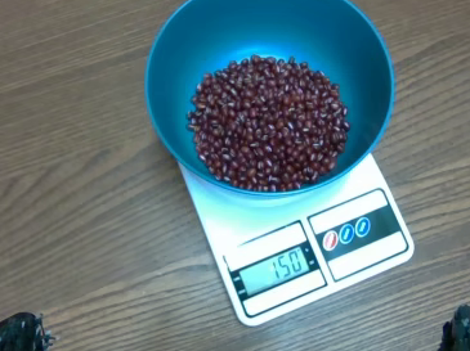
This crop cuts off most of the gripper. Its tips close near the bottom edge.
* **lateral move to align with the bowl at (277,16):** 22mm right
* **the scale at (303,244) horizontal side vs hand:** right
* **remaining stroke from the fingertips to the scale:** 208mm
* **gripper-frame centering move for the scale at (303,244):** 43mm right, 113mm down
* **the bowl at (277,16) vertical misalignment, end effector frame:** 51mm up
